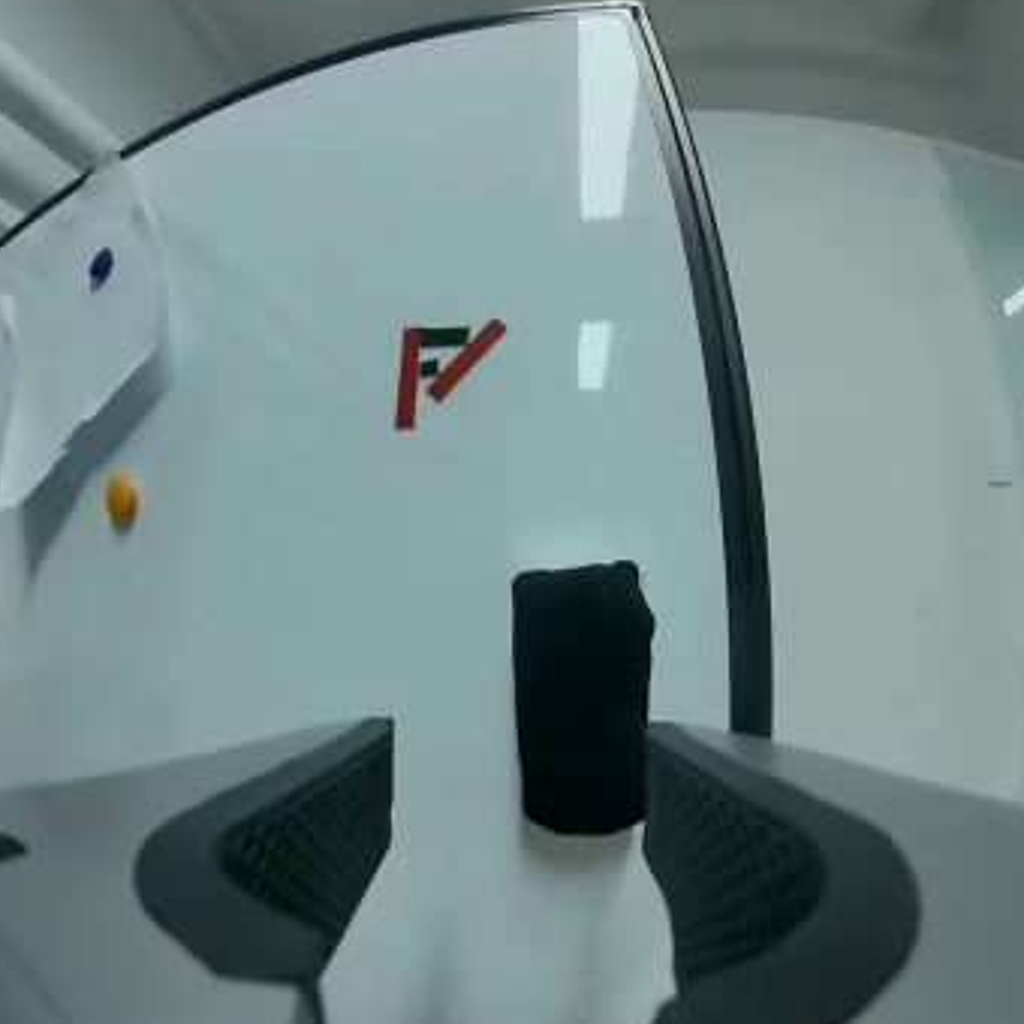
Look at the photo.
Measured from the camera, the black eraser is 183 millimeters away.
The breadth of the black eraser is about 58 millimeters.
